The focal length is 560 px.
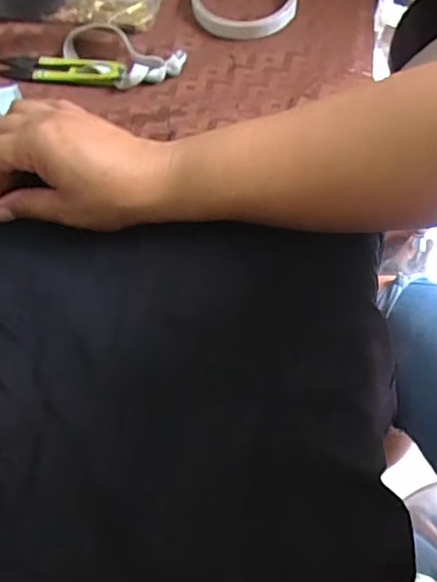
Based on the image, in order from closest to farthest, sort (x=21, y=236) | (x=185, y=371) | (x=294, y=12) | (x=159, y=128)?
(x=185, y=371) → (x=21, y=236) → (x=159, y=128) → (x=294, y=12)

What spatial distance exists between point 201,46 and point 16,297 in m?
0.247

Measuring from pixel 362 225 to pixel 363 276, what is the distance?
0.103 feet

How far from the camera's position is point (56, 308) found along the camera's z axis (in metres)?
0.334

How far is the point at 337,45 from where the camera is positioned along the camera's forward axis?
444 mm

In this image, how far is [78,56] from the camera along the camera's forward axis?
0.443m

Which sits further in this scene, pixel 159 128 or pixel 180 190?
pixel 159 128

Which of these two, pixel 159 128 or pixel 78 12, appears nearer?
pixel 159 128

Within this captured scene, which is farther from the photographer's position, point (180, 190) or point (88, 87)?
point (88, 87)

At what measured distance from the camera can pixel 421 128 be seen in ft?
0.976

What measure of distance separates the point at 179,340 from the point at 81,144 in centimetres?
12.5

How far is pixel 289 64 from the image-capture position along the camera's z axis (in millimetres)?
434

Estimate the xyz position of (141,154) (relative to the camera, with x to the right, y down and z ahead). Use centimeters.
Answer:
(-4.5, -8.0, 33.6)

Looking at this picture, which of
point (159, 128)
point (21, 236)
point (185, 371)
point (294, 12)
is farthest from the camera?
point (294, 12)

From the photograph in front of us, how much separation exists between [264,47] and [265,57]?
0.011 metres

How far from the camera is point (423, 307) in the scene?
1.809 ft

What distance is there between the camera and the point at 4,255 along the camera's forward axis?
1.157 feet

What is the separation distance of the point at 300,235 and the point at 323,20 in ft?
0.689

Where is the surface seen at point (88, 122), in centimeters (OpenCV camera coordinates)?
(-7.8, -10.1, 34.6)

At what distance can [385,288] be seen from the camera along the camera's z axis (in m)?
0.596

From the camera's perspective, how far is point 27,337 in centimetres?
32.6

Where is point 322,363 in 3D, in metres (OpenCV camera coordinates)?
(0.062, 0.043, 0.327)

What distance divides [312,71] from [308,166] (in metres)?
0.149
